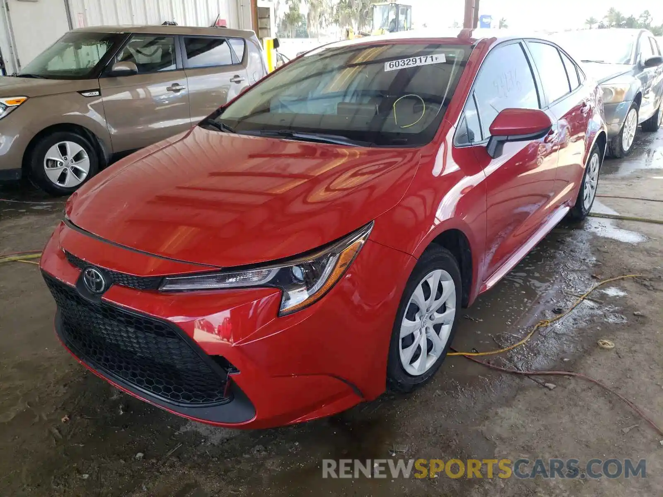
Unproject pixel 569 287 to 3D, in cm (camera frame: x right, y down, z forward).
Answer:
(140, 23, 302)

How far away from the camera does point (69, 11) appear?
23.0ft

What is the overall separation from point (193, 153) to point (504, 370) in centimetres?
166

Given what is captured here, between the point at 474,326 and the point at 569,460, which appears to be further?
the point at 474,326

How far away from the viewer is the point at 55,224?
4031 millimetres

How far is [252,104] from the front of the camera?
8.86 feet

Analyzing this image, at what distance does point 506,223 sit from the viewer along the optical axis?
2438mm

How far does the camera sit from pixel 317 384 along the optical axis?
5.24 ft

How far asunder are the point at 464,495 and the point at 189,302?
107 cm

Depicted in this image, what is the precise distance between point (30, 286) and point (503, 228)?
8.79 ft

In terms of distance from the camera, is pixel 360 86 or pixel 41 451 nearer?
pixel 41 451

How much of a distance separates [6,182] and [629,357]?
5.64m

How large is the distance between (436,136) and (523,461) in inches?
48.4

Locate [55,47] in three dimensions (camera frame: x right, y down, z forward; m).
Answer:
(-2.81, -2.04, 5.20)

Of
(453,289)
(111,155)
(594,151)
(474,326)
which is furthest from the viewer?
(111,155)

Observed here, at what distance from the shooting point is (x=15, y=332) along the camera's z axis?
256 cm

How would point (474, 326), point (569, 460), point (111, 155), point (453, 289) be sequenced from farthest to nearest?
point (111, 155) > point (474, 326) > point (453, 289) > point (569, 460)

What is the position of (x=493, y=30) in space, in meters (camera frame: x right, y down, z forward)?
(0.87, -1.18, 2.77)

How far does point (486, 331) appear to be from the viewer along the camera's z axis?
2.57 meters

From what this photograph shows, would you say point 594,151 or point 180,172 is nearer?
point 180,172

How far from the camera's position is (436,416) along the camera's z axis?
1.98 metres

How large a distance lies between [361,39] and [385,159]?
119cm

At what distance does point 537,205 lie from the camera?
281 centimetres
